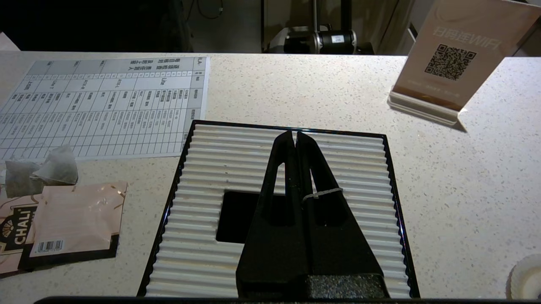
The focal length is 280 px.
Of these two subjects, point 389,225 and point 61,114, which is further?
point 61,114

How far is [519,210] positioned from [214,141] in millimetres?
371

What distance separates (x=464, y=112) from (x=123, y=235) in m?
0.49

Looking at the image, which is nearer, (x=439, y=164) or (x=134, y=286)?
(x=134, y=286)

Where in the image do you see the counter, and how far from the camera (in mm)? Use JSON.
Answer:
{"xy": [296, 93], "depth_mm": 430}

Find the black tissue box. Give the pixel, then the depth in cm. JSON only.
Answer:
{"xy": [359, 177], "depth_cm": 16.8}

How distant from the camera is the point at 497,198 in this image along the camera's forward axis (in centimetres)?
33.5

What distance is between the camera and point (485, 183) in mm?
345

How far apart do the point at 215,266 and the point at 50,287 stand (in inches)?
8.93

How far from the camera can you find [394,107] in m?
0.42

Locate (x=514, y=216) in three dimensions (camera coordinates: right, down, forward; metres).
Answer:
(0.285, 0.072, 0.321)

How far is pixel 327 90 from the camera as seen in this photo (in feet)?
1.43

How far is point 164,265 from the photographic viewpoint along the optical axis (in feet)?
0.44

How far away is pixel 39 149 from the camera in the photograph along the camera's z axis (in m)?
0.35

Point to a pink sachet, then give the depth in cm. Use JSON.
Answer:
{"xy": [76, 215], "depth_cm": 29.3}

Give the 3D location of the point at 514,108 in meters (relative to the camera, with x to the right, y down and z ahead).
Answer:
(0.372, -0.072, 0.419)

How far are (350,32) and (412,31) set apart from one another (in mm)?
339

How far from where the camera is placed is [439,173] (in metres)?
0.35

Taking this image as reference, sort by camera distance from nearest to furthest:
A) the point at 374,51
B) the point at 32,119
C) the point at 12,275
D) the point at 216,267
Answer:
1. the point at 216,267
2. the point at 12,275
3. the point at 32,119
4. the point at 374,51

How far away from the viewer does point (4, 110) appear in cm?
38.6
